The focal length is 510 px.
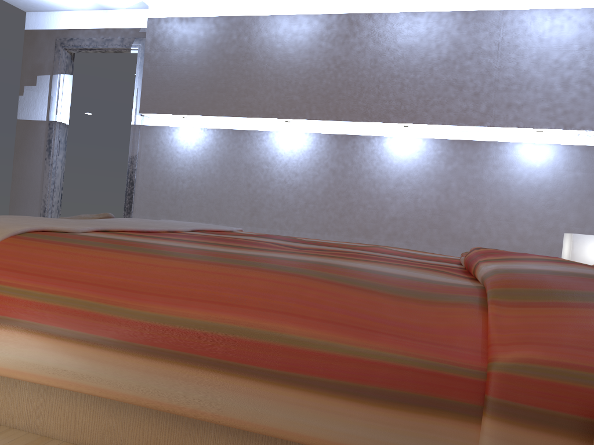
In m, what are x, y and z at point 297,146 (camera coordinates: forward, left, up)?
(4.30, -0.01, 0.64)

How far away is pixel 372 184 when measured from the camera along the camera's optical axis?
4.12 meters

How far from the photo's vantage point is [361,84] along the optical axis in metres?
3.93

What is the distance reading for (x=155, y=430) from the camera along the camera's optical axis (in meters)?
1.21

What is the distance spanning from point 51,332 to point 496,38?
3529 millimetres

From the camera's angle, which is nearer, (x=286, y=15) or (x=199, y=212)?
(x=286, y=15)

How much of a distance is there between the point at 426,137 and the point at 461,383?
10.7 feet

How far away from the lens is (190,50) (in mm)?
4354

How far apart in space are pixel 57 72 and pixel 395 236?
360cm

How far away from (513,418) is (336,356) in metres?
0.34

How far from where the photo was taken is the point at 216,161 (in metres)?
4.51

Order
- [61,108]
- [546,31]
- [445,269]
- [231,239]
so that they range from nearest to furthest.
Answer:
[445,269] < [231,239] < [546,31] < [61,108]

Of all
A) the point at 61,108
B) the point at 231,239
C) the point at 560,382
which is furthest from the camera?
the point at 61,108

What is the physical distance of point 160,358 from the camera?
1128mm

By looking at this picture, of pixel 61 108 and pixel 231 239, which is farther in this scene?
pixel 61 108

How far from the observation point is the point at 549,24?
11.7ft

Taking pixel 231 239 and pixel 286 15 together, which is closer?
pixel 231 239

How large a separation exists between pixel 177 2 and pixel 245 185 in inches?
65.3

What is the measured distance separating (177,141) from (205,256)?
3.51 m

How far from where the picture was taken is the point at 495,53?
3.66 m

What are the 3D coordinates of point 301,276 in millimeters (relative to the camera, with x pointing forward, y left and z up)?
(1191, -11, -124)

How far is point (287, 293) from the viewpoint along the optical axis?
44.8 inches

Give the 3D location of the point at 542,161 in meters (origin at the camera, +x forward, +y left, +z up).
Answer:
(3.77, -1.80, 0.45)
